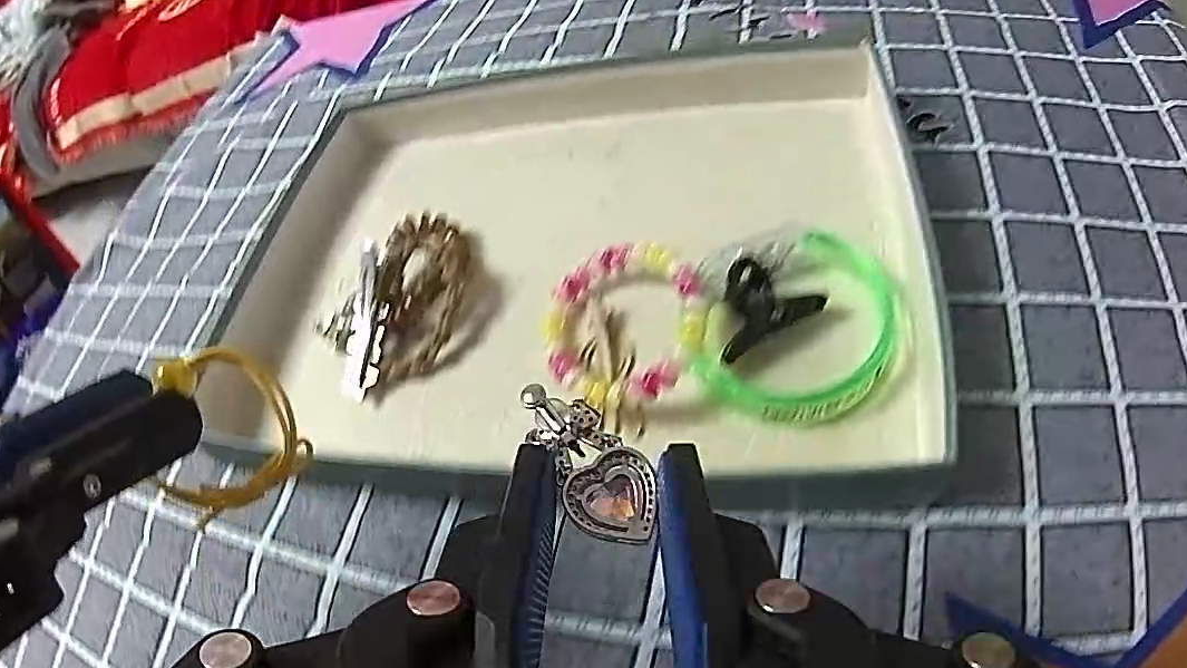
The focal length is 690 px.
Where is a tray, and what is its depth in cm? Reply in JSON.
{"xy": [697, 156], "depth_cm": 31.0}
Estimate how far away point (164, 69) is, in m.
1.132
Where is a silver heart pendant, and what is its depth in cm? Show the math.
Position in the image: (610, 499)
Endpoints: (609, 448), (609, 539)
Span in pixels = 539 − 448 = 91 px
Actual span ≈ 1.7 cm
Depth = focal length × actual span ÷ span in pixels = 690 × 1.7 ÷ 91 = 12.9 cm
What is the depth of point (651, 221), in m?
0.291
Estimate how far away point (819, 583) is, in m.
0.184
